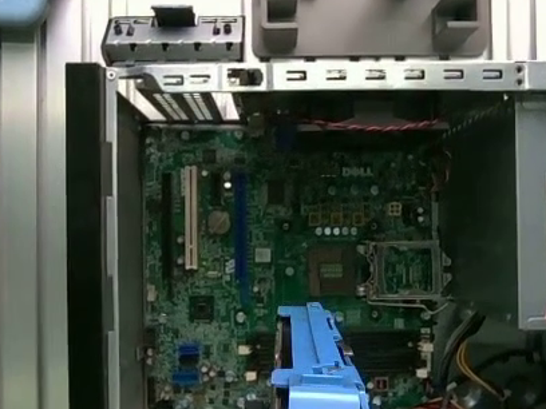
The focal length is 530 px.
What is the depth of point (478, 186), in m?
0.367
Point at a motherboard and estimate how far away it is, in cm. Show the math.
Position in the image: (262, 222)
Endpoints: (145, 269), (442, 265)
Size in the image = √((442 - 145)² + (269 - 265)²) = 297 px
True size ≈ 24.5 cm
Distance from the camera = focal length × true size / size in the image = 530 × 24.5 / 297 = 43.7 cm
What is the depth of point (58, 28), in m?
0.462
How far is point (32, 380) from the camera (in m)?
0.463
